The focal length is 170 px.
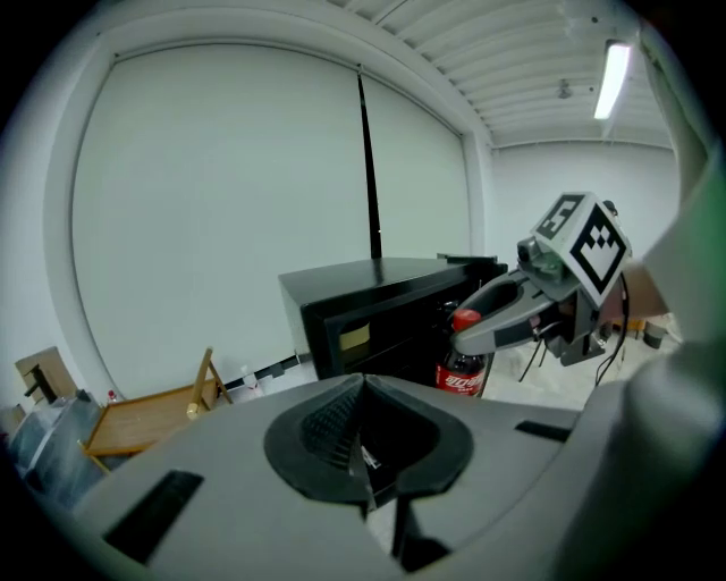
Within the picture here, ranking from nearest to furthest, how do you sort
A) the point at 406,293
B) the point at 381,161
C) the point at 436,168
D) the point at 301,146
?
the point at 406,293 → the point at 301,146 → the point at 381,161 → the point at 436,168

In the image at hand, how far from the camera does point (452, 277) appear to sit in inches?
11.36

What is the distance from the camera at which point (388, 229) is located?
1256mm

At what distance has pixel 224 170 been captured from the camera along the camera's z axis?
0.59 m

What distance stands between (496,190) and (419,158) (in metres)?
2.10

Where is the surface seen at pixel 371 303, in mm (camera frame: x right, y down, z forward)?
(10, 15, 210)

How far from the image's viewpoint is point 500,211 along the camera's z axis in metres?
2.39

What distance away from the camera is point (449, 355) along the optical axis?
0.530 ft

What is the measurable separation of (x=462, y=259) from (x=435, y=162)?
1822mm

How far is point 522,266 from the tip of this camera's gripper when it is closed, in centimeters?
19.4

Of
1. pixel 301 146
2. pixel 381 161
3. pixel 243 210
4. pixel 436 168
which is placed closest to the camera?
pixel 243 210

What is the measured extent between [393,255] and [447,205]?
1.09m

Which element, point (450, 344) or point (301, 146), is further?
point (301, 146)

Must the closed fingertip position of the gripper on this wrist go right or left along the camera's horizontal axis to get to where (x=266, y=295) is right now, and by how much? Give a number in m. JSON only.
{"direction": "left", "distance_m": 0.525}

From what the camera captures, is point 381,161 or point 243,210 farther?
point 381,161

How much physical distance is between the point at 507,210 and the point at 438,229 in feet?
6.50

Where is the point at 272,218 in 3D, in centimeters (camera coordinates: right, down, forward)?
(-46.9, -37.9, 79.4)

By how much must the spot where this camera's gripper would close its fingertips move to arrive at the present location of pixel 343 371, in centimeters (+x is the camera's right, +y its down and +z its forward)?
(-3.3, 4.8, 9.4)

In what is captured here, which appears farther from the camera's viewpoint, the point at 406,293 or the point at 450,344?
the point at 406,293

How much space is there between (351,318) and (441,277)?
0.568 feet

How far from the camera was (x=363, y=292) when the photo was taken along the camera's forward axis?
20.3 centimetres

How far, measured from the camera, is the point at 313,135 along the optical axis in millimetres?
804

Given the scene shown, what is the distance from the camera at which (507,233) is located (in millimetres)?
2403

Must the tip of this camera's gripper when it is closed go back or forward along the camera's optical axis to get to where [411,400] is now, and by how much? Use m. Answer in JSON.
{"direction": "back", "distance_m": 0.038}

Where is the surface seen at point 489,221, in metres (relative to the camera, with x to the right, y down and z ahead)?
(1.895, -1.043, 2.131)

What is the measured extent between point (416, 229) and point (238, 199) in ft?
4.41

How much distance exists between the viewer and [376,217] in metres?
1.18
